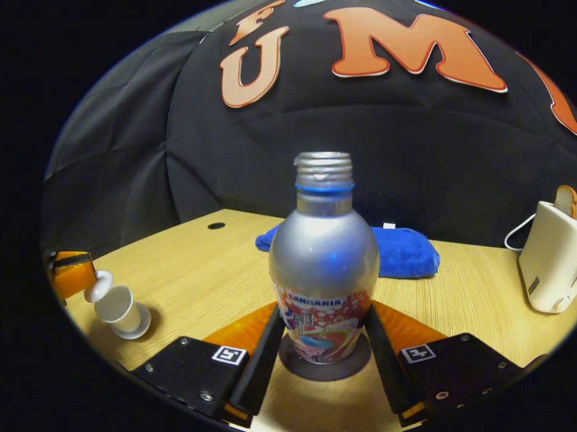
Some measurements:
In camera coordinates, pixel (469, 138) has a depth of 16.2 centimeters.
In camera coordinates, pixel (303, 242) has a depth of 8.2 centimeters.
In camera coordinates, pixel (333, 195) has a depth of 7.7 centimeters.
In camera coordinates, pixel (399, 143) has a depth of 23.6 centimeters.
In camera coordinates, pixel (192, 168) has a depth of 53.7 centimeters.
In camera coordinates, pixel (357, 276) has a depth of 7.8 centimeters.
